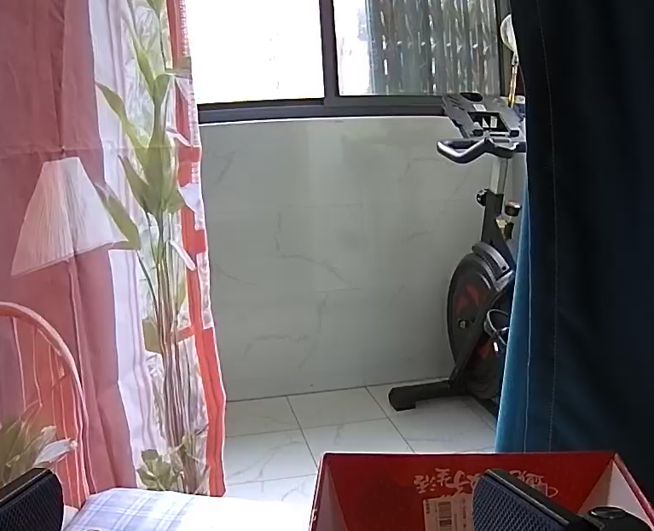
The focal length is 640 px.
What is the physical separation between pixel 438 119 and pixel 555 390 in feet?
5.756

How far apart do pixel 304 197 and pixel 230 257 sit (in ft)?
1.117

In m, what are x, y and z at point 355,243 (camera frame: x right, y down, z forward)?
(0.106, -0.082, 2.338)

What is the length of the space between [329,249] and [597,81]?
1725 millimetres

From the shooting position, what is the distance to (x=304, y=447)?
1957mm

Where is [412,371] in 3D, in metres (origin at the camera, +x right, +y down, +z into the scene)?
(0.335, 0.407, 2.454)

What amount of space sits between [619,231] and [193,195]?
0.772 meters

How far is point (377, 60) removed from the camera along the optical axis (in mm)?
2366

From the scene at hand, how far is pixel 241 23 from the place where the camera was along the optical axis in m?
2.206

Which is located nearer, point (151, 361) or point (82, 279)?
point (82, 279)

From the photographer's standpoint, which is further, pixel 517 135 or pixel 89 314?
pixel 517 135

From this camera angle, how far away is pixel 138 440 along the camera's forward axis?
926 mm

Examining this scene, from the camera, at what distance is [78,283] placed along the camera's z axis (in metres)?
0.757

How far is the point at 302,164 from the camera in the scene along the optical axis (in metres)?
2.247

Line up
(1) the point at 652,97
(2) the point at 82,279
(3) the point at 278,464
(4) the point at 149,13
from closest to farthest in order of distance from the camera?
(1) the point at 652,97, (2) the point at 82,279, (4) the point at 149,13, (3) the point at 278,464

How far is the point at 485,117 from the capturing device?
6.535 ft

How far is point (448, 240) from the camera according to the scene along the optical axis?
2388 mm

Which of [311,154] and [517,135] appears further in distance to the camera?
[311,154]

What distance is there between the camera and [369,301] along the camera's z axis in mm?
2387

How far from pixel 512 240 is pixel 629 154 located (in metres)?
1.300

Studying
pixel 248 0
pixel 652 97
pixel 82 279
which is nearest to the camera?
pixel 652 97

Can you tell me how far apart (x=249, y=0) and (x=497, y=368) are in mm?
1551

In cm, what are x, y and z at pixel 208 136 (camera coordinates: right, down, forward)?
(-40.2, -44.9, 215.0)
